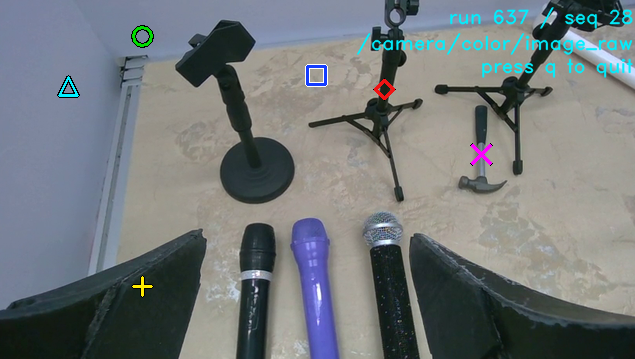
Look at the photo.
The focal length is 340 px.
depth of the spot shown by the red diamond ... 42.7cm
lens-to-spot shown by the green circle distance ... 62.9cm
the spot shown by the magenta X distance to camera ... 50.1cm
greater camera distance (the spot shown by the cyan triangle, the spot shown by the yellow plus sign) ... the spot shown by the cyan triangle
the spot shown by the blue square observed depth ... 60.8cm
